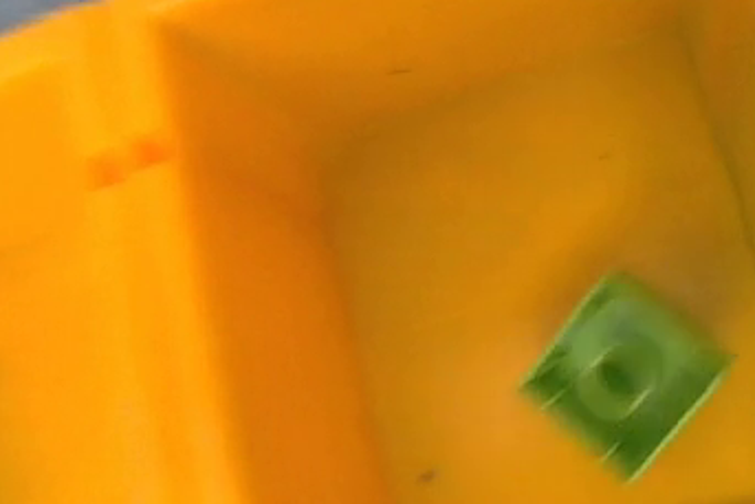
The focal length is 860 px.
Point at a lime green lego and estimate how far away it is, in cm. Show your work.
Position in the image: (630, 370)
Edges: (576, 430), (676, 313)
Span in the image = sqrt((676 - 576)**2 + (430 - 313)**2) = 154 px
True span ~ 3.2 cm
Depth = focal length * true span / span in the image = 860 * 3.2 / 154 = 17.9 cm
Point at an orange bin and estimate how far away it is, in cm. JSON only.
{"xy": [190, 278], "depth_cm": 14.6}
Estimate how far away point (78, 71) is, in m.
0.159
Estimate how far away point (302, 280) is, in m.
0.191
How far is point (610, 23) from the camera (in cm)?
19.9
